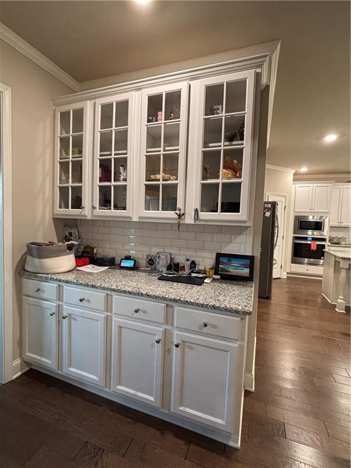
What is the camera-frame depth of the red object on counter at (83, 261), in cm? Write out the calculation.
Edges: (75, 261), (90, 261)
True span parallel to the image plane ≈ 14.2 cm
Span in pixels = 90 - 75 = 15 px
Focal length ≈ 230 px
Distance from the camera = focal length · true span / span in pixels = 230 · 14.2 / 15 = 217.7 cm
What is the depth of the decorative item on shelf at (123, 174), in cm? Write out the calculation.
Edges: (122, 164), (122, 181)
True span parallel to the image plane ≈ 15.3 cm
Span in pixels = 181 - 164 = 17 px
Distance from the camera = focal length · true span / span in pixels = 230 · 15.3 / 17 = 207.0 cm
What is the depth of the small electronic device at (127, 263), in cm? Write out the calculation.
Edges: (119, 263), (138, 264)
True span parallel to the image plane ≈ 17.9 cm
Span in pixels = √((138 - 119)² + (264 - 263)²) = 19 px
Distance from the camera = focal length · true span / span in pixels = 230 · 17.9 / 19 = 216.7 cm
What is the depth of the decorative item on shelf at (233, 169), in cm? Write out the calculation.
Edges: (228, 156), (228, 179)
True span parallel to the image plane ≈ 17.4 cm
Span in pixels = 179 - 156 = 23 px
Distance from the camera = focal length · true span / span in pixels = 230 · 17.4 / 23 = 174.0 cm
